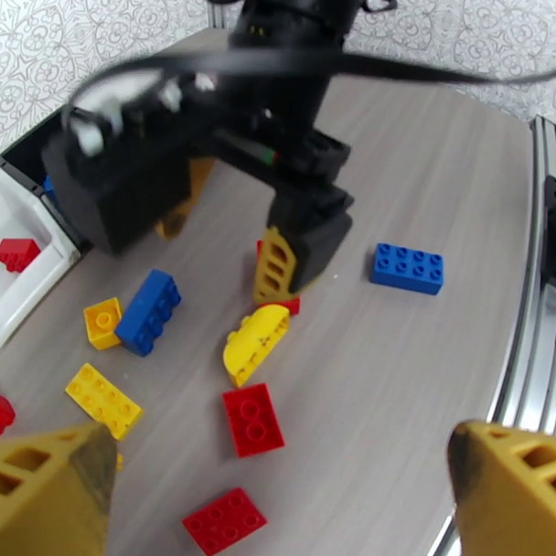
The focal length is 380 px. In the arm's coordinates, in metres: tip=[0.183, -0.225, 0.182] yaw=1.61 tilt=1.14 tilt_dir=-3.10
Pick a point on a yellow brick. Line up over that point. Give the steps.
Yellow brick: at (100, 398)
Going straight down, the gripper lands at: (280, 492)
Offset right in the image: about -0.139 m
Offset up in the image: about 0.061 m
Image right, in the arm's axes = (cos(yaw), sin(yaw)) = (cos(1.61), sin(1.61)) = (-0.039, 0.999)
Image up, in the arm's axes = (-sin(yaw), cos(yaw)) = (-0.999, -0.039)
Move = offset right * image right + offset up * image up = -0.139 * (-0.039, 0.999) + 0.061 * (-0.999, -0.039) = (-0.056, -0.141) m
Target = tip + move = (0.183, -0.225) + (-0.056, -0.141) = (0.127, -0.366) m
Length of the move = sqrt((-0.056)^2 + (-0.141)^2) = 0.152 m
Already lined up (within 0.02 m)? 0.152 >= 0.02, so no
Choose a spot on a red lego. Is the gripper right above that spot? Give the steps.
Red lego: at (231, 518)
Going straight down, the gripper lands at: (280, 492)
Offset right in the image: about -0.032 m
Offset up in the image: about -0.020 m
Image right, in the arm's axes = (cos(yaw), sin(yaw)) = (cos(1.61), sin(1.61)) = (-0.039, 0.999)
Image up, in the arm's axes = (-sin(yaw), cos(yaw)) = (-0.999, -0.039)
Move = offset right * image right + offset up * image up = -0.032 * (-0.039, 0.999) + (-0.020) * (-0.999, -0.039) = (0.021, -0.031) m
Target = tip + move = (0.183, -0.225) + (0.021, -0.031) = (0.204, -0.256) m
Length of the move = sqrt(0.021^2 + (-0.031)^2) = 0.037 m
Lined up (within 0.02 m)? 0.037 >= 0.02, so no
